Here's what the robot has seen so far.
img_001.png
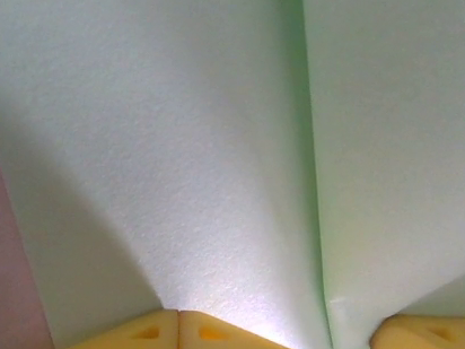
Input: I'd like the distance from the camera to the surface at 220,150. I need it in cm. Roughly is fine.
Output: 9 cm.
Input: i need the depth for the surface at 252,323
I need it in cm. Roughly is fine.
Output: 11 cm.
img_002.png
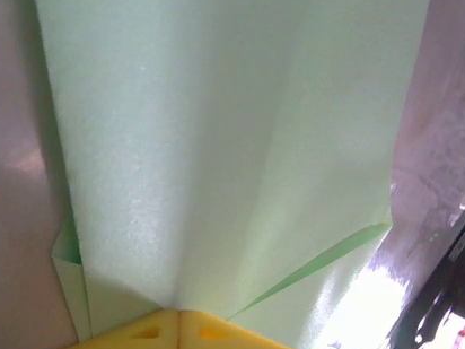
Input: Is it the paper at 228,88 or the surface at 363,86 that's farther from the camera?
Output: The surface at 363,86.
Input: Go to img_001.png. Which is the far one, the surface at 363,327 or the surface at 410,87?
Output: The surface at 363,327.
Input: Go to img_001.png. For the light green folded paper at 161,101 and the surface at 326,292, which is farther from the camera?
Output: The surface at 326,292.
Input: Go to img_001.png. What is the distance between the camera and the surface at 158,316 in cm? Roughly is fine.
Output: 9 cm.
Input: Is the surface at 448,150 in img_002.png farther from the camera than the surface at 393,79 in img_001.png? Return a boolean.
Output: True
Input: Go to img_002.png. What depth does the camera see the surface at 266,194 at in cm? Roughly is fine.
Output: 10 cm.
